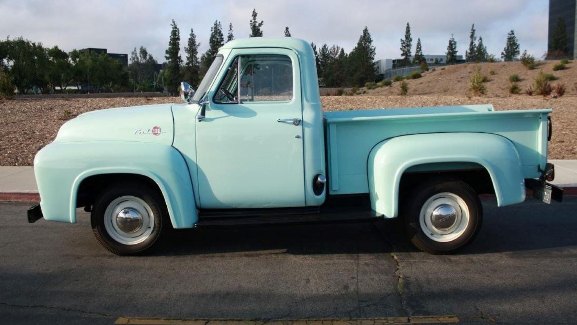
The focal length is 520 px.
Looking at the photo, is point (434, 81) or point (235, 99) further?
point (434, 81)

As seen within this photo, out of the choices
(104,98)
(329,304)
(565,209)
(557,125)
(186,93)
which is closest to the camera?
(329,304)

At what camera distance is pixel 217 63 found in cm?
558

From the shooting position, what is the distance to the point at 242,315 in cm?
429

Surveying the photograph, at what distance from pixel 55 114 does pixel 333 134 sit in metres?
13.1

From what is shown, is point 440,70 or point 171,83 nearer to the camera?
point 171,83

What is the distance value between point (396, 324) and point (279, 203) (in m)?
1.84

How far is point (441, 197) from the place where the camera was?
18.2 feet

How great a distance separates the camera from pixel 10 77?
67.0ft

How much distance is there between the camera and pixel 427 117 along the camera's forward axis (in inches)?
209

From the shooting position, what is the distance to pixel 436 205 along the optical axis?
18.2 ft

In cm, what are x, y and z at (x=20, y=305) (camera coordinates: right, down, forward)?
(-236, 125, 454)

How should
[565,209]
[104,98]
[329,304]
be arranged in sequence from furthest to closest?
[104,98] → [565,209] → [329,304]

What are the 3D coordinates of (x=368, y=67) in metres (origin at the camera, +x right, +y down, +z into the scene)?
(9.71, -11.50, 63.18)

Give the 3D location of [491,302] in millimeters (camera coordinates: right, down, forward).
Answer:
(1745, 1204, 4489)

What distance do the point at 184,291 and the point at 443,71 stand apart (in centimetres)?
4306

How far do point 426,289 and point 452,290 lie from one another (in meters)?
0.23

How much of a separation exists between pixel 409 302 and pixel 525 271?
1499 mm

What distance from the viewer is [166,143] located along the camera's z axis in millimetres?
5321

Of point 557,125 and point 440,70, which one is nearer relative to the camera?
point 557,125

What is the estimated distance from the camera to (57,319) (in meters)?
4.26

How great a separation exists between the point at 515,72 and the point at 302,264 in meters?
38.1

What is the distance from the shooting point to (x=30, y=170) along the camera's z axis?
10.4 m
